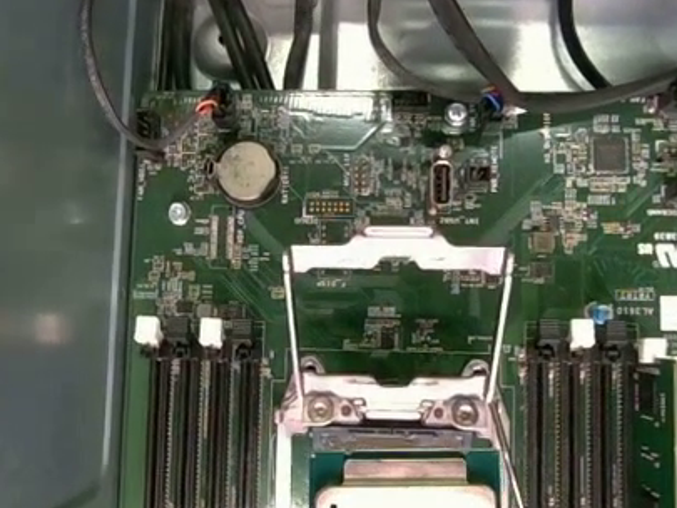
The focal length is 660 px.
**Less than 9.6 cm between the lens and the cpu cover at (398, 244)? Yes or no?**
no

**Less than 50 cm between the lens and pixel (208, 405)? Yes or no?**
yes

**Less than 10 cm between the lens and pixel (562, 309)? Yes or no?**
no

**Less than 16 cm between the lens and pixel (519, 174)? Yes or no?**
no

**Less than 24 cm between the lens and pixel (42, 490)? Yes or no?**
yes

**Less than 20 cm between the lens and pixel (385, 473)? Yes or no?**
yes

